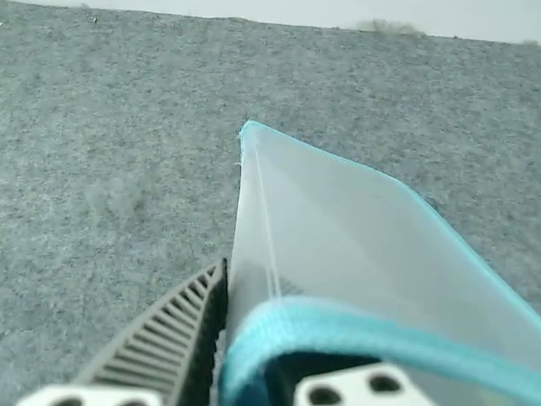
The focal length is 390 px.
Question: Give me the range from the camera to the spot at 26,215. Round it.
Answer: 11 inches

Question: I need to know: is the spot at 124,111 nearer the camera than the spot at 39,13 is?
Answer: yes

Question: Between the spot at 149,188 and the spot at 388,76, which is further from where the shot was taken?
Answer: the spot at 388,76

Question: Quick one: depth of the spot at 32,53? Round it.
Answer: 15 inches

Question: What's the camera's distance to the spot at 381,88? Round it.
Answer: 14 inches

